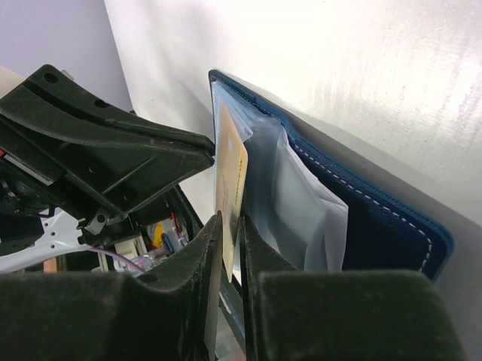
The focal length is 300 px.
Q: What forward advance puts the fingertips level with the tan-gold card seen at column 231, row 168 in centimeters? Number only.
A: 1.7
